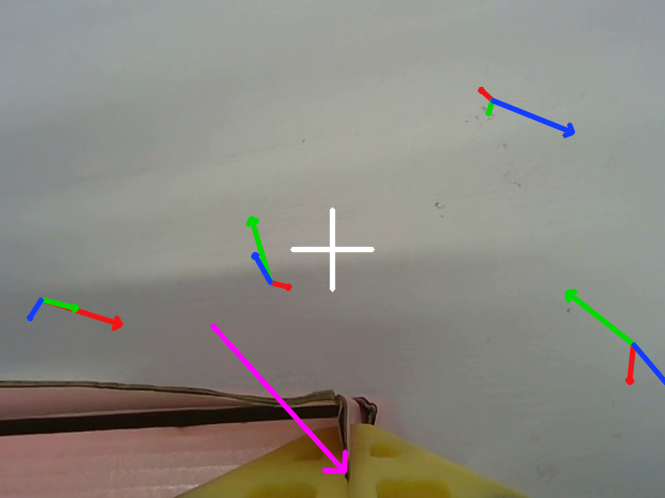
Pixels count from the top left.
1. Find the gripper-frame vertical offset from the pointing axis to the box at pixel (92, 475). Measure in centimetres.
Nudge it 10.7 centimeters down.
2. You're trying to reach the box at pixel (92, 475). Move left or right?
I'm going with left.
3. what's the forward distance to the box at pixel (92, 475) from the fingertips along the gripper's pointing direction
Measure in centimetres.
The box at pixel (92, 475) is 8.3 centimeters ahead.
